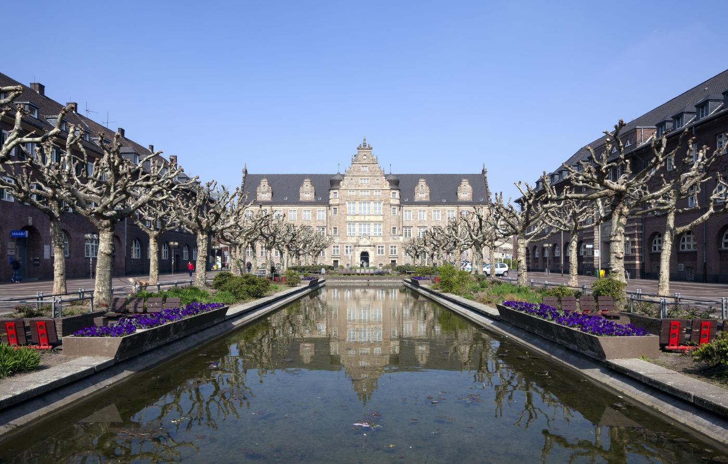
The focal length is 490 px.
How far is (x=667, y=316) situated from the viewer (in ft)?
44.3

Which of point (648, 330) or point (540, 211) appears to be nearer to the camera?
point (648, 330)

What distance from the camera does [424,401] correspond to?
8.49m

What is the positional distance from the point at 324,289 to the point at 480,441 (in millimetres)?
34502

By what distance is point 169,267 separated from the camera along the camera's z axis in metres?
64.9

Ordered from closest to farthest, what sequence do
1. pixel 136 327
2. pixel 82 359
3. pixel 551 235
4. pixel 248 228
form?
1. pixel 82 359
2. pixel 136 327
3. pixel 248 228
4. pixel 551 235

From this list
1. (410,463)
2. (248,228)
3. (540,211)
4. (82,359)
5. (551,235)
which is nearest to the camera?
(410,463)

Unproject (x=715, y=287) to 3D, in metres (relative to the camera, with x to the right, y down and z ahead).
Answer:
(22.03, 3.46, 31.05)

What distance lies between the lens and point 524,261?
81.5 ft

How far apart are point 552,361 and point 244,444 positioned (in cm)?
803

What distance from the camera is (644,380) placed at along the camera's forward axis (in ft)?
28.2

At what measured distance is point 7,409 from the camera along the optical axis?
23.2ft

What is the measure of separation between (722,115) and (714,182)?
471 centimetres

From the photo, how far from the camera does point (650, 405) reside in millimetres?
8094

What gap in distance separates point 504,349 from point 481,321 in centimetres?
535

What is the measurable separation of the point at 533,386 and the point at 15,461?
8.26 meters

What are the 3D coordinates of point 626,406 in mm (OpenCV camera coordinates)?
(4360, 2898, 8211)

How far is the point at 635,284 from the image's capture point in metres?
35.7

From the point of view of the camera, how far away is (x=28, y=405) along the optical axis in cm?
743

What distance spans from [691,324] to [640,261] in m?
36.8

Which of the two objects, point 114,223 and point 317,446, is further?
point 114,223

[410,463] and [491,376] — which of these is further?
[491,376]

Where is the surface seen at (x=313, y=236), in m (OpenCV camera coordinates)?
(-7.16, 0.59, 69.88)
